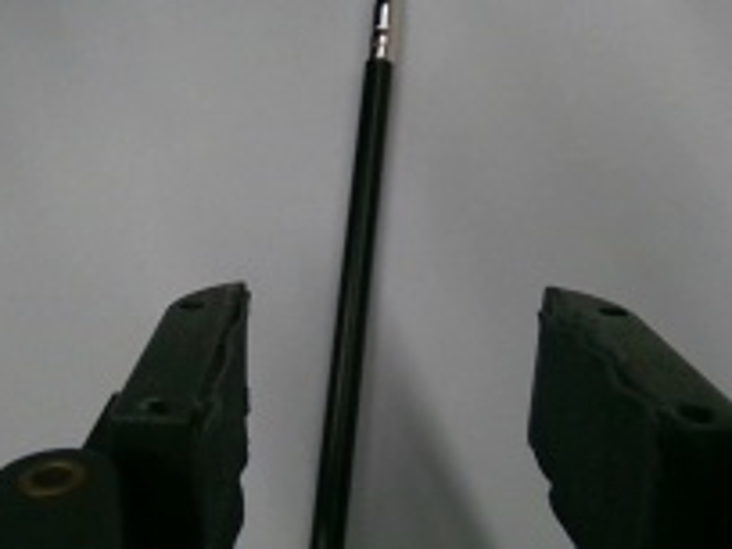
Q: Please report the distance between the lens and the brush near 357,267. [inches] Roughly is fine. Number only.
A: 6
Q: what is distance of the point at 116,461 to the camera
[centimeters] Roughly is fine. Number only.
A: 7
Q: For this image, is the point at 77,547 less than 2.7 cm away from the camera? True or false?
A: False
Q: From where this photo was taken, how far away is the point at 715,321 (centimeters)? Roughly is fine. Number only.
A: 15
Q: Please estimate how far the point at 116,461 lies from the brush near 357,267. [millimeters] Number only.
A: 83
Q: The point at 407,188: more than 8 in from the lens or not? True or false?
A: False
